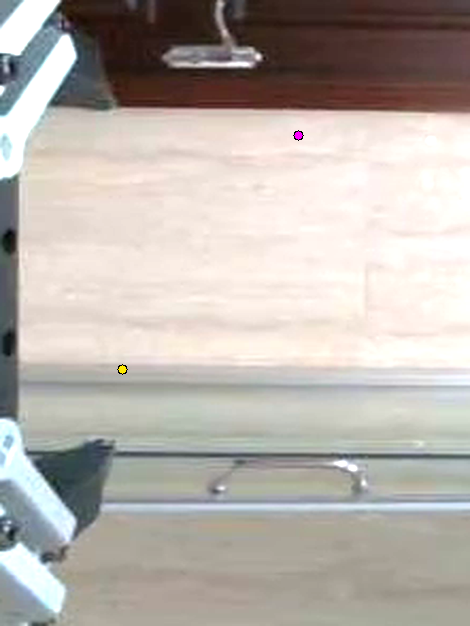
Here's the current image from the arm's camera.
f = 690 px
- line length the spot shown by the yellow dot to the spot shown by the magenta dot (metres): 0.51
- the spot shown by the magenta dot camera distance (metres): 1.25
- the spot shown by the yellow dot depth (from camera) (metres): 1.34
